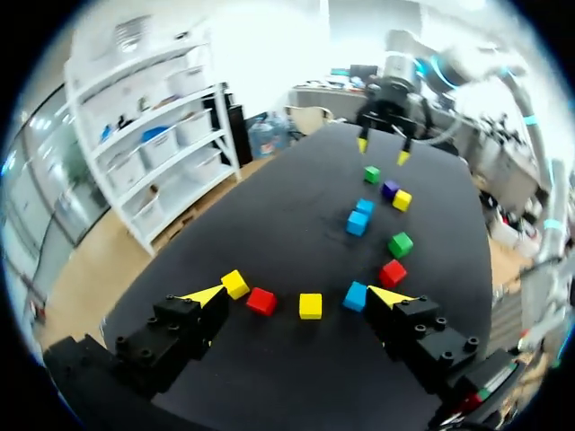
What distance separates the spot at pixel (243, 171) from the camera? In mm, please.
It's roughly 1991 millimetres from the lens.

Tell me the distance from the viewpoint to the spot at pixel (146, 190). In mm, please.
1077 millimetres from the camera.

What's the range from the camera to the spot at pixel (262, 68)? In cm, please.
208.4 centimetres from the camera.

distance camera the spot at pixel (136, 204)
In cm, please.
Roughly 120.5 centimetres from the viewpoint.

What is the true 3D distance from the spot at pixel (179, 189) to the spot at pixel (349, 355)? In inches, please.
72.8 inches or so.

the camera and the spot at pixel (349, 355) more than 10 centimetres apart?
Yes.

